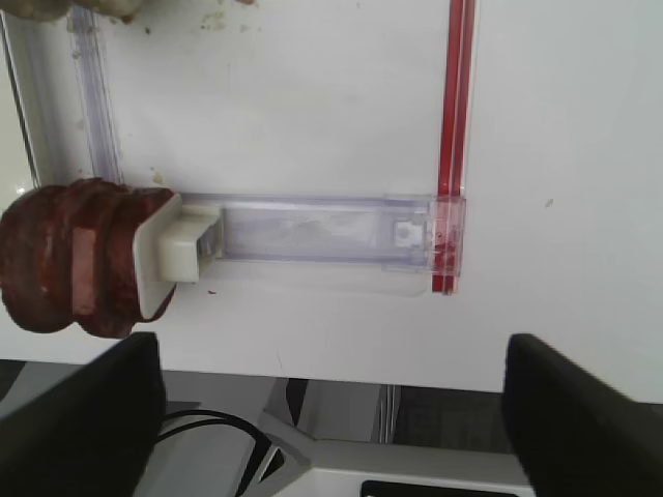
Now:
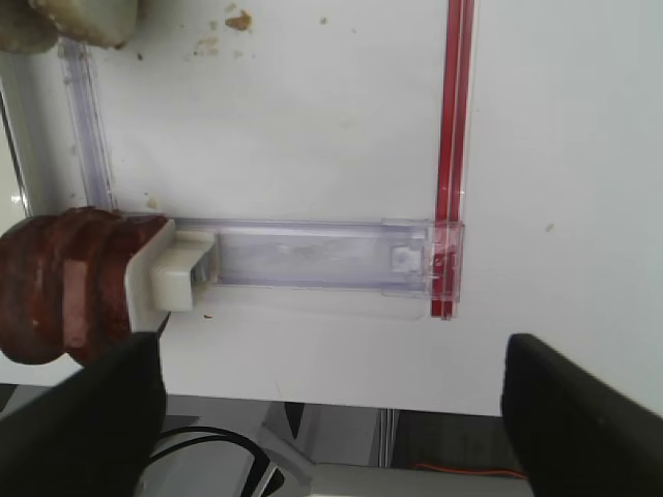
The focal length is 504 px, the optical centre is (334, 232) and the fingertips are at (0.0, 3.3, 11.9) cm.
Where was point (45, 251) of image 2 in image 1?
[54, 218]
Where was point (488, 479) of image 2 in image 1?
[487, 454]
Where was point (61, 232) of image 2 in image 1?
[70, 201]
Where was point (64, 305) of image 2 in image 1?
[73, 273]
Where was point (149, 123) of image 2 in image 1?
[156, 98]
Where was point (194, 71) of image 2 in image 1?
[200, 46]
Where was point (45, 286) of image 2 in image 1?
[54, 253]
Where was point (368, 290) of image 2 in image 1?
[370, 265]
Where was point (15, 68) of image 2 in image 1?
[25, 38]
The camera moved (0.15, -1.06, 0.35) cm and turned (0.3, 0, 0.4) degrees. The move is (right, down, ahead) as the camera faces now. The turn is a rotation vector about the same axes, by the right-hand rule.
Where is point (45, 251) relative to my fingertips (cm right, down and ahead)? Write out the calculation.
In image 1: (54, 218)
Lens distortion: small
Without the rotation = (54, 218) rotated by (-0.3, 0, -0.4) degrees = (54, 223)
Disparity in y = 223 − 251 = -28 px
Pixels from centre = 223 − 232 = -9 px
Depth = (focal length × move down − pixels from centre × move ahead) ÷ disparity = (504 × (-1.06) − (-9) × 0.35) ÷ (-28) = (-534.24 − (-3.15)) ÷ (-28) = -531.09 ÷ (-28) = 19.0 cm
Right of the camera = (x − centre x) × depth ÷ focal length = (45 − 334) × 19.0 ÷ 504 = -10.9 cm
Down from the camera = (y − centre y) × depth ÷ focal length = (251 − 232) × 19.0 ÷ 504 = 0.7 cm
From the fingertips = (right, down, depth) − fingertips = (-10.9, 0.7, 19.0) − (0.0, 3.3, 11.9) = (-10.9, -2.6, 7.1) cm
Between the fingers? no
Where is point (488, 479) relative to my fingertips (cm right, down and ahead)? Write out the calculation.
In image 1: (487, 454)
Lens distortion: small
Without the rotation = (487, 454) rotated by (-0.3, 0, -0.4) degrees = (489, 456)
Disparity in y = 456 − 479 = -23 px
Pixels from centre = 456 − 232 = 224 px
Depth = (focal length × move down − pixels from centre × move ahead) ÷ disparity = (504 × (-1.06) − 224 × 0.35) ÷ (-23) = (-534.24 − 78.4) ÷ (-23) = -612.64 ÷ (-23) = 26.6 cm
Right of the camera ≈ 8.0 cm
Down from the camera ≈ 12.9 cm
From the fingertips = (right, down, depth) − fingertips = (8.0, 12.9, 26.6) − (0.0, 3.3, 11.9) = (8.0, 9.6, 14.7) cm
Between the fingers? no
